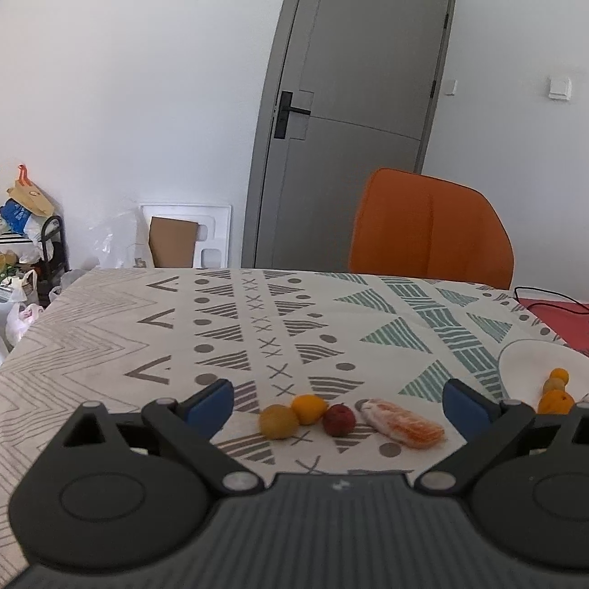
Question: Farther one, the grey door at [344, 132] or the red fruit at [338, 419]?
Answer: The grey door.

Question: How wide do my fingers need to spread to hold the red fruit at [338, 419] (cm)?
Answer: 2.6 centimeters.

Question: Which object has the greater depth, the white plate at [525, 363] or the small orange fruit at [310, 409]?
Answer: The white plate.

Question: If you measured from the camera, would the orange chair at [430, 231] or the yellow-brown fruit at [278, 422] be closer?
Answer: The yellow-brown fruit.

